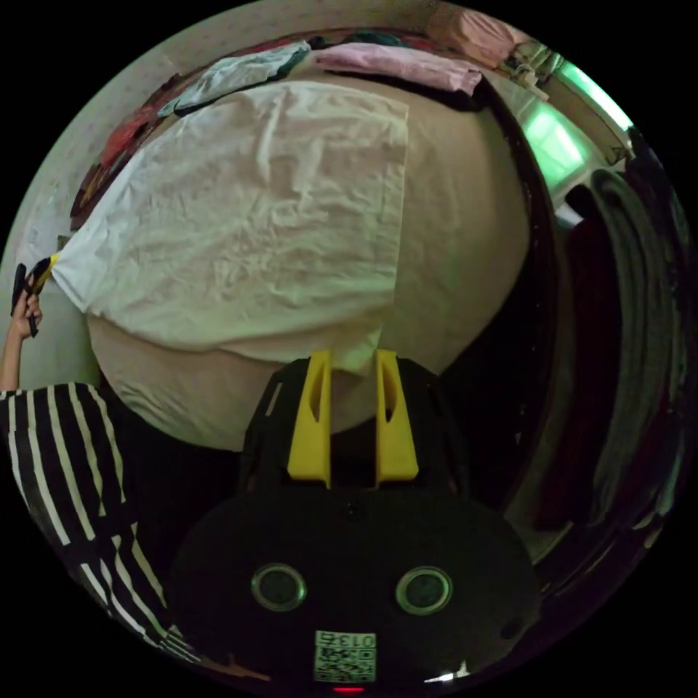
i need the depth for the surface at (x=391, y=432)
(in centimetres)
about 7.2 centimetres

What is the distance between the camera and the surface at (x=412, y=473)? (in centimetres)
about 5.9 centimetres

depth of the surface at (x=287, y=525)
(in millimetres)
about 41 millimetres

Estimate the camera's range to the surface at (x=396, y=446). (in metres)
about 0.067 metres

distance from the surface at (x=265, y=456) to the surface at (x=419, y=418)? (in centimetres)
about 6.1 centimetres

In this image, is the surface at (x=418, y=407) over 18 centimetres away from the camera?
nope

